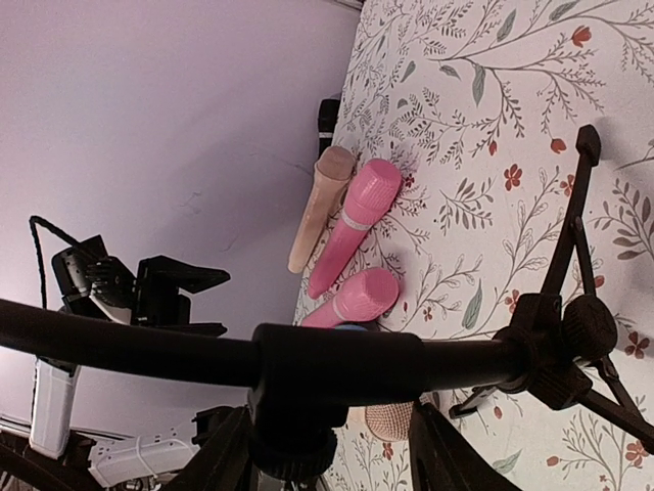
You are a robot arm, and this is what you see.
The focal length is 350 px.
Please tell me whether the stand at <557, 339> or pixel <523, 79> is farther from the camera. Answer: Pixel <523, 79>
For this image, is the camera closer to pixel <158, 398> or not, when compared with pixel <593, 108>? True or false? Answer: False
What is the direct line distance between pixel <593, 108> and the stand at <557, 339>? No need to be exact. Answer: 14 centimeters
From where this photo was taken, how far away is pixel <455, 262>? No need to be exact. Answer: 24 centimeters
